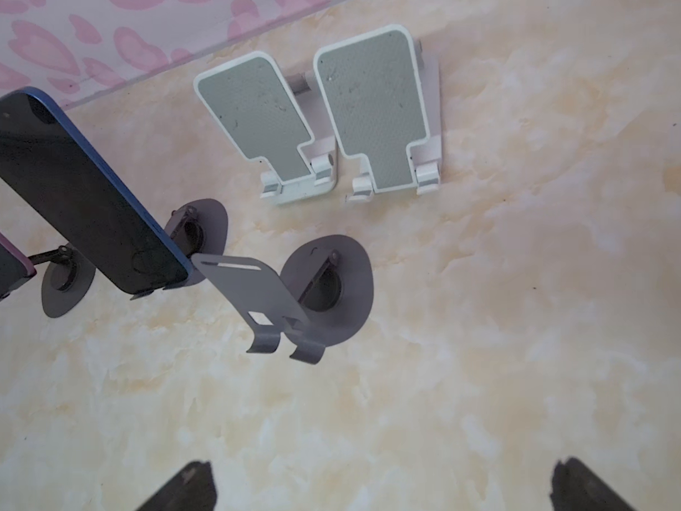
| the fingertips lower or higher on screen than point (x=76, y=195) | Lower. |
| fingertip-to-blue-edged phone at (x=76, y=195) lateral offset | Left: 20.2cm. |
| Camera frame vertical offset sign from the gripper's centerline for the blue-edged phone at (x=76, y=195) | Up. |
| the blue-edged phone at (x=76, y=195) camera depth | 25.2cm. |
